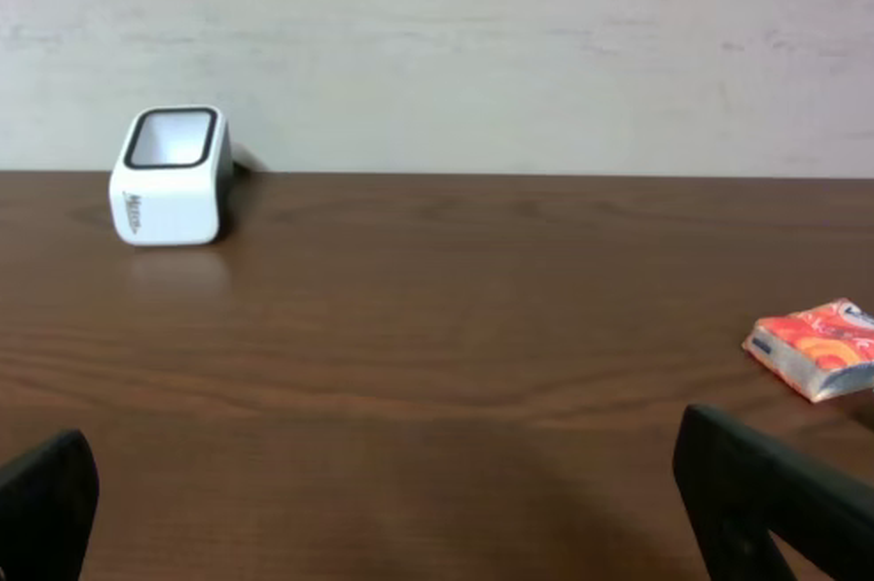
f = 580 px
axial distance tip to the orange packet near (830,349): 19.8 cm
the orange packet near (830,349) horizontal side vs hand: right
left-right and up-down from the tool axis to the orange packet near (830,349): right 25.5 cm, down 10.6 cm
